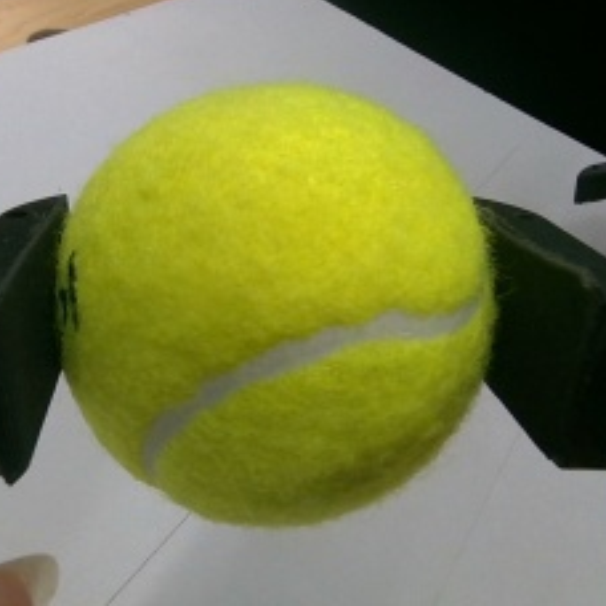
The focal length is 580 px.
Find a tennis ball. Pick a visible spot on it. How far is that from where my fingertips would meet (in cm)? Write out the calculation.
Where the fingertips would meet: at (251, 262), depth ≈ 10.8 cm
Tennis ball: at (275, 275), depth ≈ 5.8 cm
Ahead = object depth - fingertip depth = 5.8 - 10.8 = -5.0 cm
Right of the fingertips ≈ 0.0 cm
Down from the fingertips ≈ 0.3 cm
Straight-line distance = sqrt(ahead^2 + right^2 + down^2) = sqrt((-5.0)^2 + 0.0^2 + 0.3^2) = 5.0 cm
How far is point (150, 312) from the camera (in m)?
0.061
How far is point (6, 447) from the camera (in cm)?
7.7
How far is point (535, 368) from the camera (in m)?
0.084
